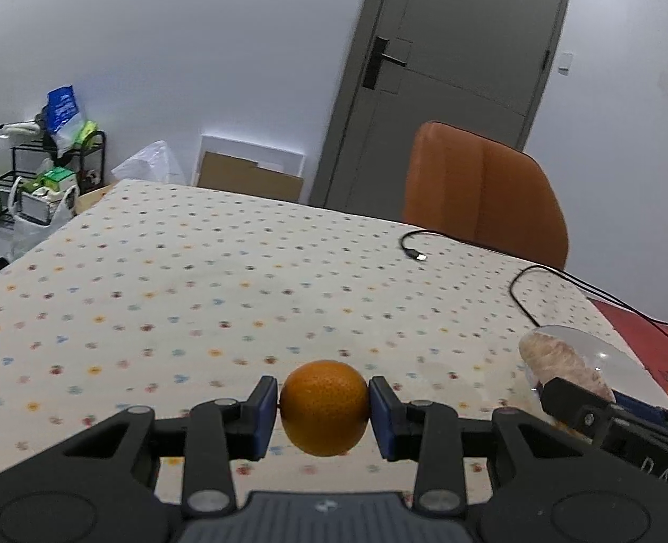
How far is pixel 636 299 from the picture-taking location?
3.012 feet

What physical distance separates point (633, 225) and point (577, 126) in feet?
1.78

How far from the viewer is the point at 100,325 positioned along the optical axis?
0.798ft

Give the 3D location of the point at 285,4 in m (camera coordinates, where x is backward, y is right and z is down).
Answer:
(-1.369, -0.192, -1.115)

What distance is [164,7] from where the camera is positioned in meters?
1.32

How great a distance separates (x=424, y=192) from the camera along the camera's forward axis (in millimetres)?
609

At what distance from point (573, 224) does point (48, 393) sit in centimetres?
155.3

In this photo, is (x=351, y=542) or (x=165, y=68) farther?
(x=165, y=68)

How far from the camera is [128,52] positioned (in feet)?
4.57

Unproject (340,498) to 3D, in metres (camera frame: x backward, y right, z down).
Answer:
(-0.058, 0.001, 0.038)

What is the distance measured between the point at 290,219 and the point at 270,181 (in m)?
1.25

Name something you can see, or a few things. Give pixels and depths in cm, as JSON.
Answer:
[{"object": "table", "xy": [170, 277], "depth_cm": 31.5}, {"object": "orange", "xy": [324, 407], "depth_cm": 12.9}, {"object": "white plate", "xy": [611, 362], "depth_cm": 32.6}]

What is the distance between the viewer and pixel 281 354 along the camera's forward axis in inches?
10.76

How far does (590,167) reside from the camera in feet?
3.97

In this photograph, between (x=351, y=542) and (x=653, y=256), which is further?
(x=653, y=256)

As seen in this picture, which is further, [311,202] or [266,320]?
[311,202]

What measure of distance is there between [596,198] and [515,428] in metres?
1.43

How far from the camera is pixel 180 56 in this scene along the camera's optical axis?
1.44m
